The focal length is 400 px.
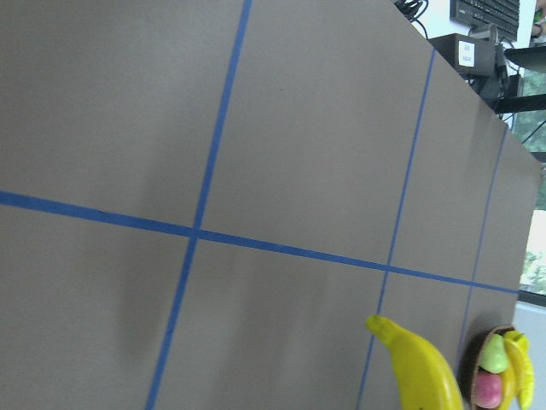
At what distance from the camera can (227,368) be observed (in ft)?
1.500

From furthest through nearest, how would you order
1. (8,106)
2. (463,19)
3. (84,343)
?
(463,19), (84,343), (8,106)

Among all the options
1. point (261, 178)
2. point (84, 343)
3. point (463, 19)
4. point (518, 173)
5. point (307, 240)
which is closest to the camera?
point (84, 343)

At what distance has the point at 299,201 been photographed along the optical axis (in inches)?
20.08

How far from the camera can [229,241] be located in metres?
0.441

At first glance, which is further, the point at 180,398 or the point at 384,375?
the point at 384,375

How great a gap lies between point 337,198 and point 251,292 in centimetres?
18.8

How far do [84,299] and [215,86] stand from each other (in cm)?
23.8

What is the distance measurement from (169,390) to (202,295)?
10.1 centimetres

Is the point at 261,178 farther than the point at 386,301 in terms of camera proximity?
No

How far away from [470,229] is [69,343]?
0.846 meters

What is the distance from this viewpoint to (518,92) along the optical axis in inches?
47.89

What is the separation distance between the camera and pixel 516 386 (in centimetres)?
96.8

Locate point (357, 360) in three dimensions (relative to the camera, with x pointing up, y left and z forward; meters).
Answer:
(-0.250, -0.136, 0.641)

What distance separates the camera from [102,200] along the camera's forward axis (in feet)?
1.125

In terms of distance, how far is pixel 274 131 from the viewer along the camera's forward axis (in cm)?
47.0

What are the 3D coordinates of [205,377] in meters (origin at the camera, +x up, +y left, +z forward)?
(-0.188, 0.075, 0.437)

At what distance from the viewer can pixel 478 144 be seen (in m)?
0.883

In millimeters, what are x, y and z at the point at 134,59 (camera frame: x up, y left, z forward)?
(130, 122, 350)

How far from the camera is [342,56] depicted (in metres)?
0.540

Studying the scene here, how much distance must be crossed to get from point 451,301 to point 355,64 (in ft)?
1.927

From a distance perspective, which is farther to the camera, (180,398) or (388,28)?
(388,28)

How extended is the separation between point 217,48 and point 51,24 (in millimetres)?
155
